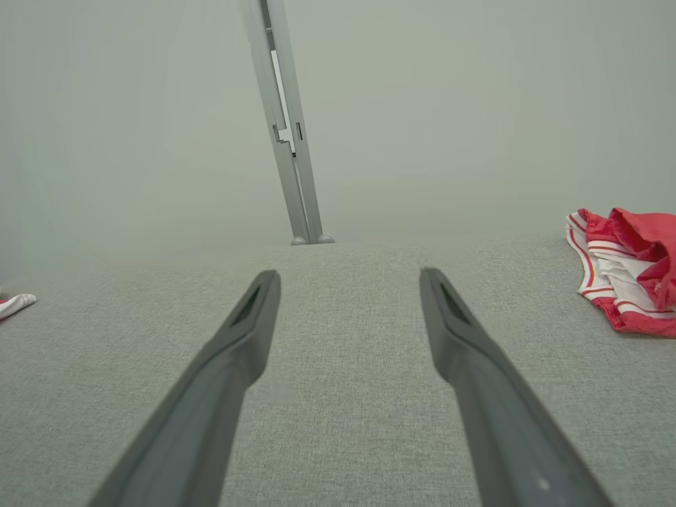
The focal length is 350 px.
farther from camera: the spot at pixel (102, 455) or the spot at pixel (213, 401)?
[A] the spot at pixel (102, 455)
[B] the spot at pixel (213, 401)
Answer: [A] the spot at pixel (102, 455)
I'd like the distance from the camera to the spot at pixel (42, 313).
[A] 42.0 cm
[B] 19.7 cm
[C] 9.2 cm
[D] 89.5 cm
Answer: [A] 42.0 cm
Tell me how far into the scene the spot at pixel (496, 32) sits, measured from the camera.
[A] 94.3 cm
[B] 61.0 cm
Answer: [B] 61.0 cm
